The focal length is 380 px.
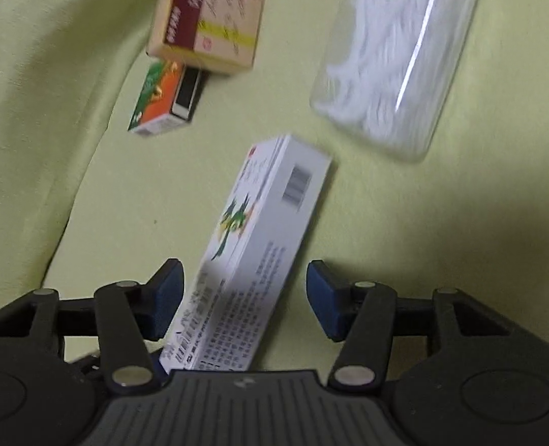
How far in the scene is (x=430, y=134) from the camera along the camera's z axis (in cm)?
13.0

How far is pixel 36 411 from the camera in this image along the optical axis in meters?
0.045

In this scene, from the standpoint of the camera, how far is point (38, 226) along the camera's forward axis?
50.0 cm

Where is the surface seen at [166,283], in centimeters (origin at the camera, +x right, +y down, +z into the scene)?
(-3.2, 1.9, 11.1)

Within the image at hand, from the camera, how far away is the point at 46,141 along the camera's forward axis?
44.6cm

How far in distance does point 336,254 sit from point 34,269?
22.66 inches

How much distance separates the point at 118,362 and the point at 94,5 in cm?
47.2

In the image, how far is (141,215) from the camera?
30.8cm

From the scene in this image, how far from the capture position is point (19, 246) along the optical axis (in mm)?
503

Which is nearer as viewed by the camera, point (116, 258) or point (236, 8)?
point (236, 8)

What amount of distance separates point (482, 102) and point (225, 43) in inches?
6.72

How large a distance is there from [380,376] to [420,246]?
76 mm

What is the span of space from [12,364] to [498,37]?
0.169 metres

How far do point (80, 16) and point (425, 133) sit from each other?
444 millimetres

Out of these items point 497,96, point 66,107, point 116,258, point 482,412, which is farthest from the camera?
point 66,107

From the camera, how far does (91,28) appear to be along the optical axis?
0.397 metres

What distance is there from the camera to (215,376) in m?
0.062

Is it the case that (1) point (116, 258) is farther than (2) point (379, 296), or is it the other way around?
(1) point (116, 258)

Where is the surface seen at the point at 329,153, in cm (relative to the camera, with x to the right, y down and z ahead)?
(2.5, -3.1, 17.0)

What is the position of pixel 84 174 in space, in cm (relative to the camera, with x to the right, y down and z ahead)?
(-27.1, -6.5, 49.3)

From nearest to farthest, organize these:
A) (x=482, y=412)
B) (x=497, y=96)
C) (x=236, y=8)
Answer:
(x=482, y=412) < (x=497, y=96) < (x=236, y=8)

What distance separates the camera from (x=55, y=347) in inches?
2.61

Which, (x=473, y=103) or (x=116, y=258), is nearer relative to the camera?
(x=473, y=103)
